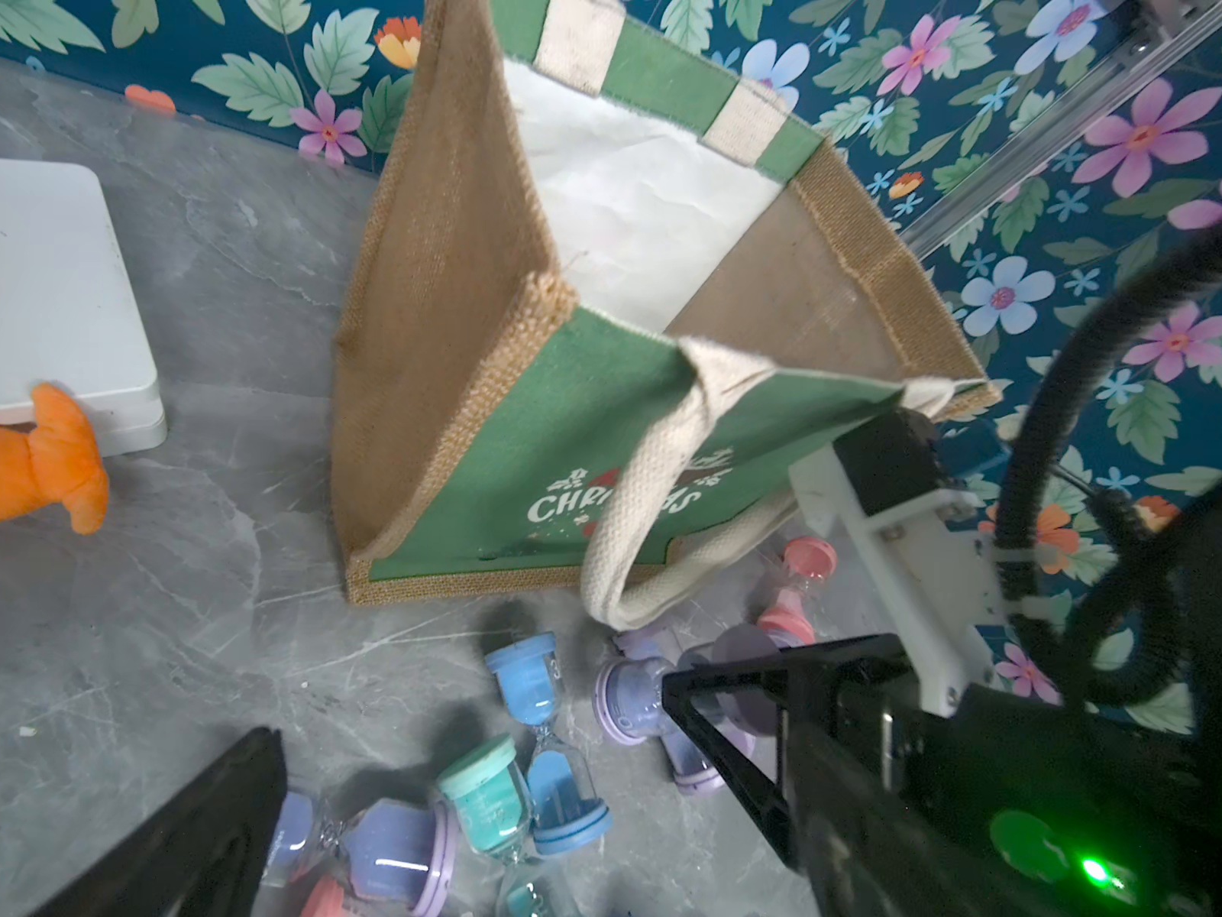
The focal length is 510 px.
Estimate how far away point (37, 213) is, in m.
0.256
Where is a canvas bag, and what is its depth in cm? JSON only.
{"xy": [544, 418], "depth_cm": 16.0}
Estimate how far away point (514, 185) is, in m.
0.135
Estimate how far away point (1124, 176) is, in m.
0.534
